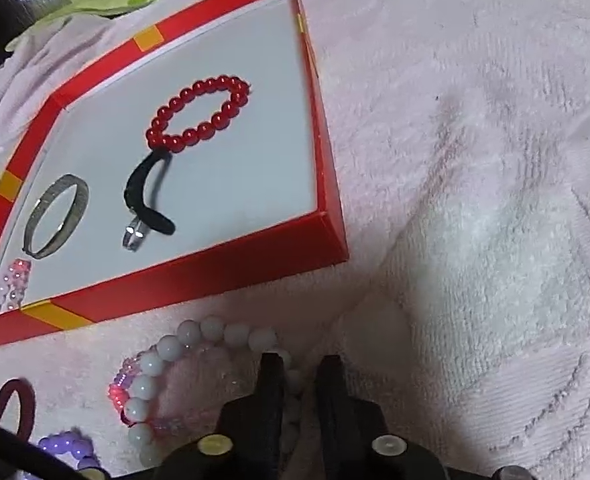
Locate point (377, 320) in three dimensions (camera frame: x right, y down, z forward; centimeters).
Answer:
(2.7, 2.6, 13.1)

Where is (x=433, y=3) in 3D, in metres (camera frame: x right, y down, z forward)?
(0.094, -0.162, 0.236)

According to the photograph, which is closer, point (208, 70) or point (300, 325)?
point (300, 325)

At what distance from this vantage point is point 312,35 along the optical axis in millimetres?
257

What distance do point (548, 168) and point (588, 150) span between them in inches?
0.90

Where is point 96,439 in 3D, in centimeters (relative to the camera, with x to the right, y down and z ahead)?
(-8.5, 8.4, 14.6)

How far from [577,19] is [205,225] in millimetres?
250

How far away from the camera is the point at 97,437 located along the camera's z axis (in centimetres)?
14.6

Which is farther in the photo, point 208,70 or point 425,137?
point 208,70

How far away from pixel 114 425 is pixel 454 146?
18.5 centimetres

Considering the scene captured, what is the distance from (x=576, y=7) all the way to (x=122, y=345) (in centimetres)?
32.5

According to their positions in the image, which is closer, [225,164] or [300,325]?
[300,325]

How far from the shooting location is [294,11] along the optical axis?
0.902 feet

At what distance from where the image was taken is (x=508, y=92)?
0.559 feet

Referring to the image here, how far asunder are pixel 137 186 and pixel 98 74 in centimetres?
21.1

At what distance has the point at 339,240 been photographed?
0.141 m

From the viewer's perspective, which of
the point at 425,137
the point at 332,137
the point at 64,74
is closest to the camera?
the point at 425,137

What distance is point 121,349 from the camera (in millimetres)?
167

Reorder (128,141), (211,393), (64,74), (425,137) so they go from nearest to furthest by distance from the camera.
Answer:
(211,393), (425,137), (128,141), (64,74)

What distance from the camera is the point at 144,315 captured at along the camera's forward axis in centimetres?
17.1

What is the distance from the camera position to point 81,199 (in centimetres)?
23.7

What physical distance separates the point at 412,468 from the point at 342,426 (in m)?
0.019

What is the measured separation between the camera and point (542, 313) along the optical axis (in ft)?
0.366
